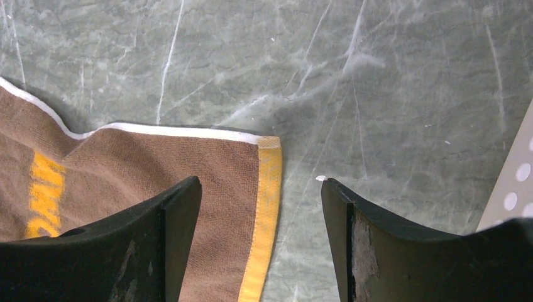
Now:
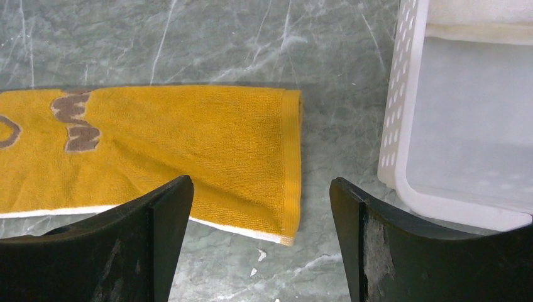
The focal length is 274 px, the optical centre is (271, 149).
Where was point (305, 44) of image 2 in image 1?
[381, 71]
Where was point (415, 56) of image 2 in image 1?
out of view
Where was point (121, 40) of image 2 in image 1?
[120, 35]
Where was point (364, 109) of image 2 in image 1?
[456, 182]
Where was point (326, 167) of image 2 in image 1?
hidden
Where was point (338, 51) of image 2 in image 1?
[432, 88]
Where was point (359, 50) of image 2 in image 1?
[468, 89]
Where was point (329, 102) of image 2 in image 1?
[403, 164]
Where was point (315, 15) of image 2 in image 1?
[405, 22]
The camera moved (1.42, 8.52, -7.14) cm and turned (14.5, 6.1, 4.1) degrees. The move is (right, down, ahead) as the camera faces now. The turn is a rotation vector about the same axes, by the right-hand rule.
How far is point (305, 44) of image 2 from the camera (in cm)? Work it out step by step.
Match in image 1: (381, 71)
Lens distortion: small
Without the rotation = (381, 71) rotated by (-14.5, -6.1, -4.1) degrees = (342, 138)
Disparity in y = 138 - 44 = 94 px
Pixels from centre = 138 - 149 = -11 px
Depth = (focal length · move down - pixels from centre · move ahead) / disparity = (274 · 8.52 - (-11) · (-7.14)) / 94 = (2334.48 - 78.54) / 94 = 2255.94 / 94 = 24.0 cm
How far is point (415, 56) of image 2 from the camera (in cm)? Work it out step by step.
Match in image 1: out of view, so can't triangulate
Estimated depth ≈ 14.4 cm
